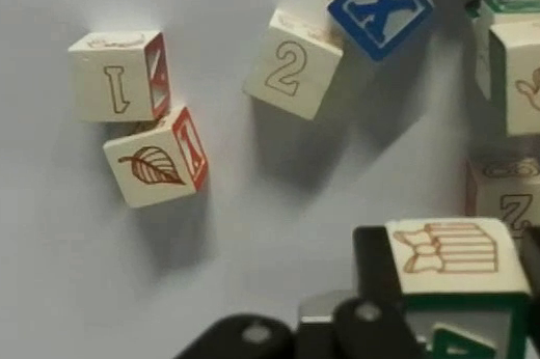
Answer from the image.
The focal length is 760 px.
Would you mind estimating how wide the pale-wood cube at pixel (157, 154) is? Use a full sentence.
Width-wise, the pale-wood cube at pixel (157, 154) comes in at 3.8 cm.
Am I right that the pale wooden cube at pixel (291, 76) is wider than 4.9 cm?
no
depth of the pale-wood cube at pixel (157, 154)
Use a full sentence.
The pale-wood cube at pixel (157, 154) has a depth from the camera of 30.5 cm.
